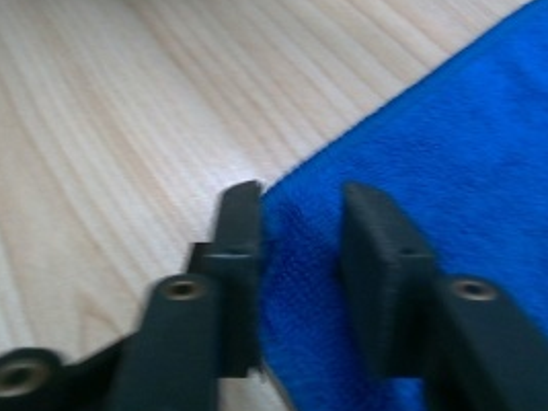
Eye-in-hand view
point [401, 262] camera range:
73 mm
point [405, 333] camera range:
76 mm
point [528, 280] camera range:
113 mm
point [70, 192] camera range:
120 mm
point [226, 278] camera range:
74 mm
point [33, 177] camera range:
122 mm
